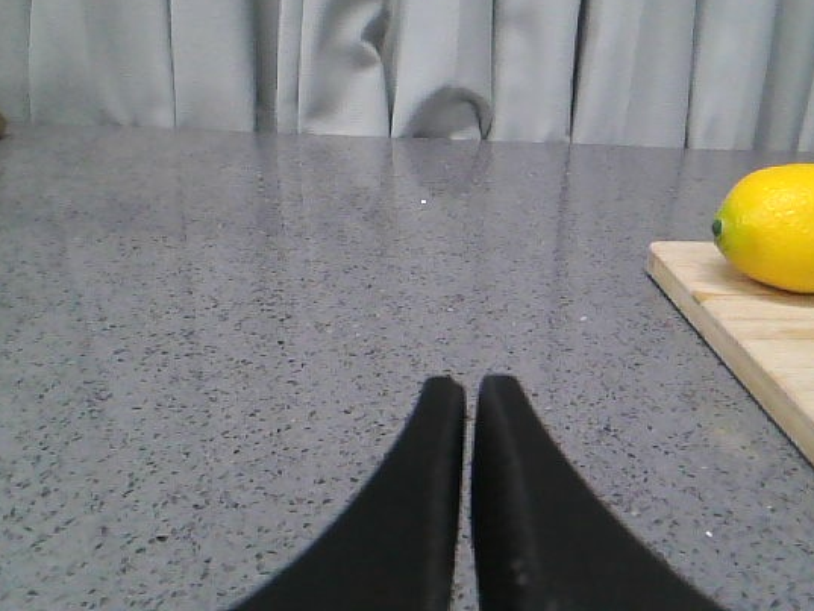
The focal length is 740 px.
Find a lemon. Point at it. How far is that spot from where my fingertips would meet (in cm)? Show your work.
Where the fingertips would meet: at (469, 429), depth ≈ 11.6 cm
Lemon: at (805, 226), depth ≈ 34.3 cm
Ahead = object depth - fingertip depth = 34.3 - 11.6 = 22.7 cm
Right of the fingertips ≈ 15.2 cm
Down from the fingertips ≈ -2.9 cm
Total distance = √(ahead² + right² + down²) = √(22.7² + 15.2² + (-2.9)²) = 27.5 cm
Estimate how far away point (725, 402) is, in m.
0.31
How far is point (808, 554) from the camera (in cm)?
23.1
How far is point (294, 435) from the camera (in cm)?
27.0
